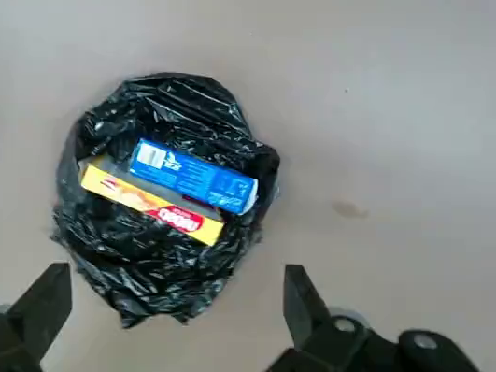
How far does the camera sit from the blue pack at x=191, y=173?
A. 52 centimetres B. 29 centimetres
A
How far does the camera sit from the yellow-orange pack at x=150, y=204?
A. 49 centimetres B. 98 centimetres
A
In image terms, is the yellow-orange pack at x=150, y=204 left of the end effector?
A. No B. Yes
B
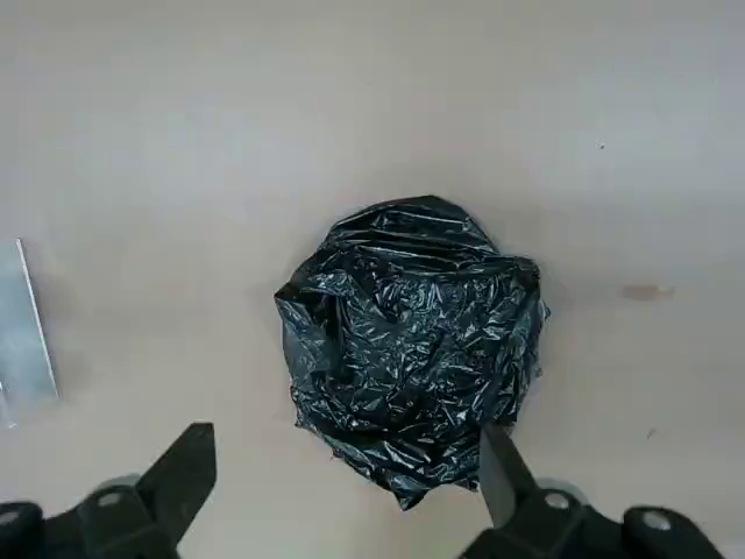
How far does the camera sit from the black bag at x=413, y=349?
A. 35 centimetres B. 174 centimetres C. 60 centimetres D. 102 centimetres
C
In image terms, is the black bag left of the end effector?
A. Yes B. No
B
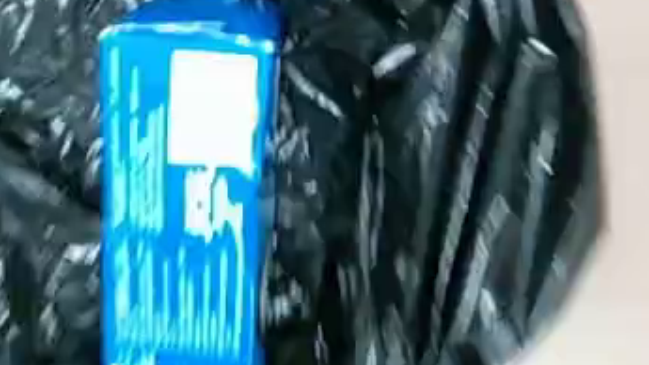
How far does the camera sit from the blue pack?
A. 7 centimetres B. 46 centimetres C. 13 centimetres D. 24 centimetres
D
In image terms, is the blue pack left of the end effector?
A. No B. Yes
B
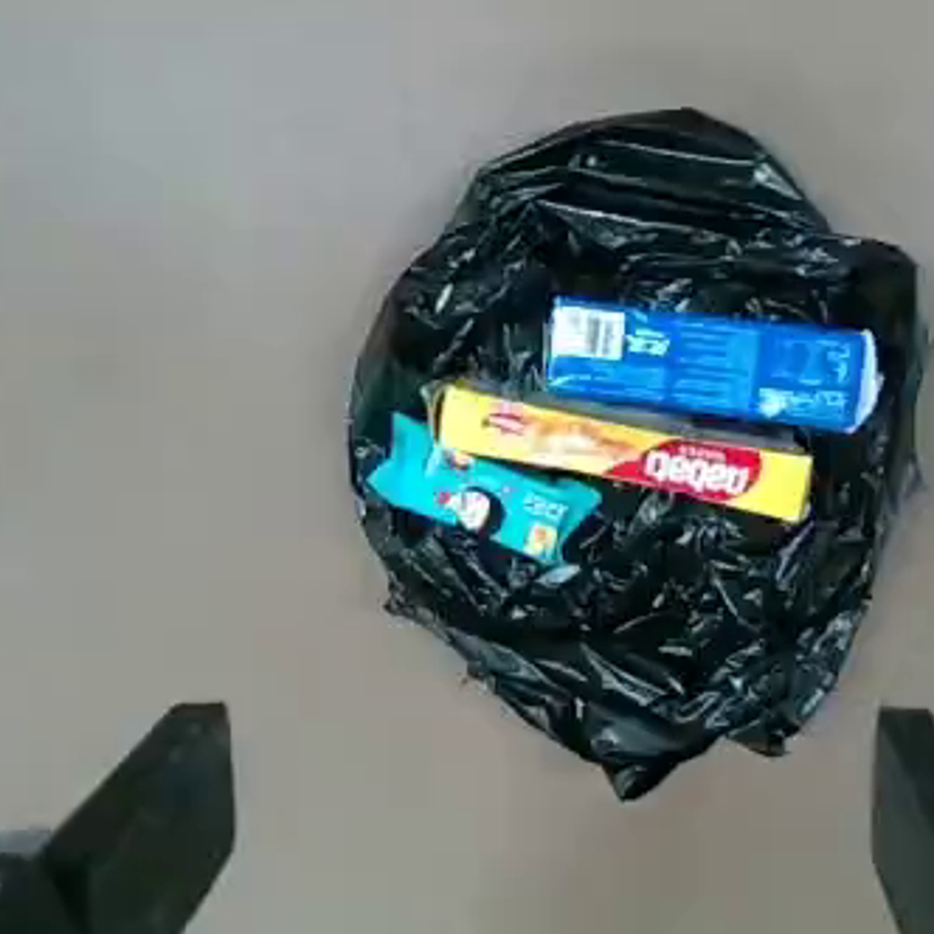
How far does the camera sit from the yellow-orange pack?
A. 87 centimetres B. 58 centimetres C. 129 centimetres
B
